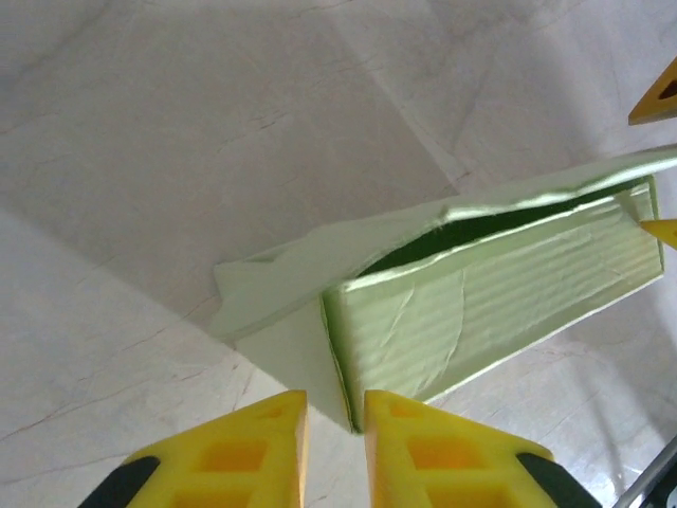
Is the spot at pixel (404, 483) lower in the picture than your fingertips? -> yes
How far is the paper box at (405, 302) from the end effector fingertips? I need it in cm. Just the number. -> 3.1
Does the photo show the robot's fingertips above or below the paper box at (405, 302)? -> below
